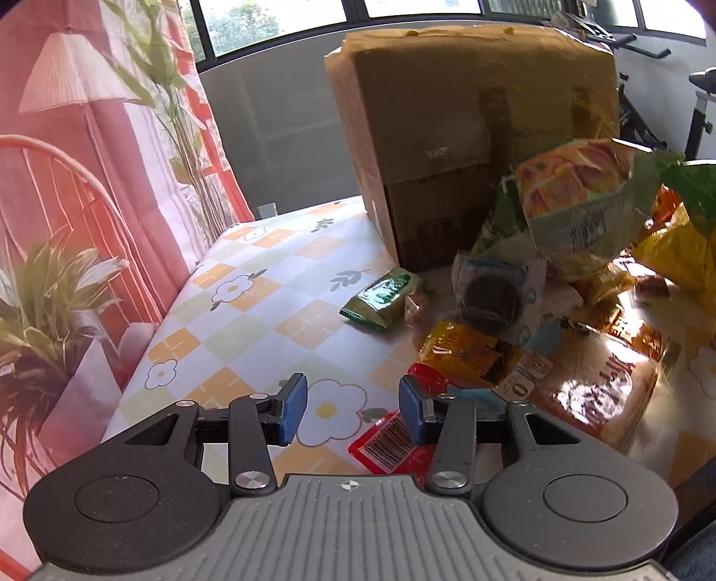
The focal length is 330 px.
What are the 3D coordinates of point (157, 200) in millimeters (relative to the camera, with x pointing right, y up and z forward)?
(-309, 165, 455)

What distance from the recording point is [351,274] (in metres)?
0.349

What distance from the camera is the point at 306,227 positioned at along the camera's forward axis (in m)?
0.495

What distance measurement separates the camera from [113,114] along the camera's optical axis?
0.332 metres

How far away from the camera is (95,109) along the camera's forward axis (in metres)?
0.289

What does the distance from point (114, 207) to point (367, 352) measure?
36.5 centimetres

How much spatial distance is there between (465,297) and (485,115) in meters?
0.159

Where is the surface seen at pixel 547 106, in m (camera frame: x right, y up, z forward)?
(0.183, 0.183, 0.231)

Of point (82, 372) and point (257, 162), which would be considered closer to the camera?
point (82, 372)

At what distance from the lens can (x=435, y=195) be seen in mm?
278

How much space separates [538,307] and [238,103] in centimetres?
149.0

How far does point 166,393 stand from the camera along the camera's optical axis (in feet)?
0.860

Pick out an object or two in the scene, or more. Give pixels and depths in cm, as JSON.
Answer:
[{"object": "desk", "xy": [251, 286], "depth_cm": 38.1}, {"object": "red packet", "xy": [385, 443], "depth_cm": 18.1}]

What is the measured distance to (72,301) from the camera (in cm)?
25.4

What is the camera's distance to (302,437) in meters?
0.203

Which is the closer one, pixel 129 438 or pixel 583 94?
pixel 129 438

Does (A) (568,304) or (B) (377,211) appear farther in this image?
(B) (377,211)

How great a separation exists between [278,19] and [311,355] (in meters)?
1.656
